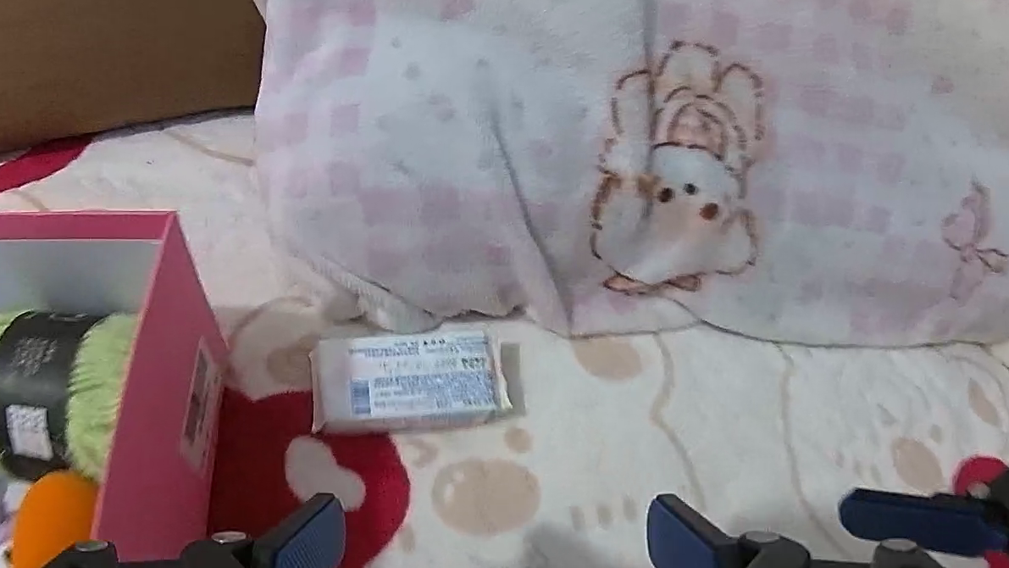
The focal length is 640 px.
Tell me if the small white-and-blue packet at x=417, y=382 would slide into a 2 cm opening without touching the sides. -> no
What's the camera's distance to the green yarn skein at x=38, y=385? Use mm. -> 197 mm.
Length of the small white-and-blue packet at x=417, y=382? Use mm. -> Around 100 mm, longest side.
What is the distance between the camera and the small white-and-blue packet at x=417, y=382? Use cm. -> About 28.3 cm.
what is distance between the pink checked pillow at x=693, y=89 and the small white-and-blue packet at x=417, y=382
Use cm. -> Roughly 18.8 cm.
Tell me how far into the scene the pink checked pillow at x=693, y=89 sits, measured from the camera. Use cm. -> Close to 26.8 cm.
